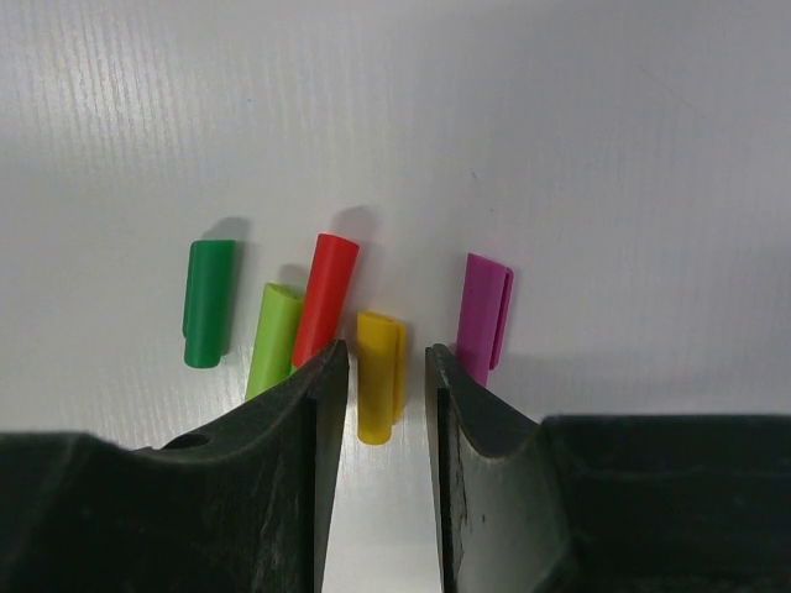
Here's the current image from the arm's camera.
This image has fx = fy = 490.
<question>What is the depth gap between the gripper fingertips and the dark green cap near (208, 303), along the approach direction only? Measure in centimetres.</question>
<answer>0.9 centimetres.</answer>
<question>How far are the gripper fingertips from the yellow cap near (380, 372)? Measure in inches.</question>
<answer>0.3 inches.</answer>
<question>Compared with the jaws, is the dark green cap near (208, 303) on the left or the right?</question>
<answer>Left.</answer>
